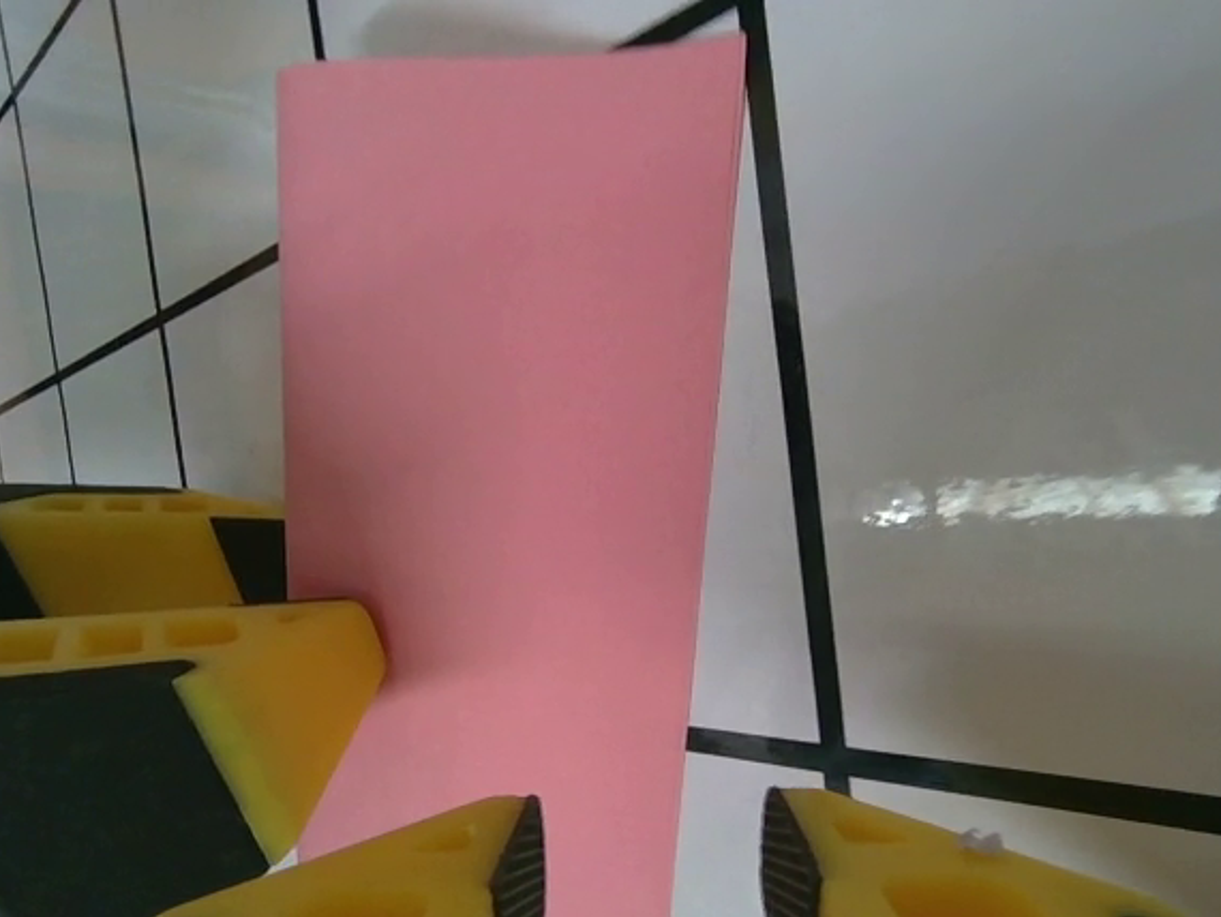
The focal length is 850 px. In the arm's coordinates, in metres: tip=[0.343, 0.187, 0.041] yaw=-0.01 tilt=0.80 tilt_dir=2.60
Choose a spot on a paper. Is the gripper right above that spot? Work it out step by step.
Paper: pixel (510, 365)
Spot straight below the gripper: (798, 757)
Offset right in the image ≈ -0.049 m
Offset up in the image ≈ 0.057 m
Image right, in the arm's axes = (cos(yaw), sin(yaw)) = (cos(-0.01), sin(-0.01)) = (1.000, -0.010)
Image up, in the arm's axes = (-sin(yaw), cos(yaw)) = (0.010, 1.000)
Move = offset right · image right + offset up · image up = -0.049 · (1.000, -0.010) + 0.057 · (0.010, 1.000) = (-0.048, 0.057) m
Goal = tip + move = (0.343, 0.187) + (-0.048, 0.057) = (0.295, 0.244) m
Length of the move = √((-0.048)² + 0.057²) = 0.075 m
Lined up (within 0.02 m)? 0.075 ≥ 0.02, so no
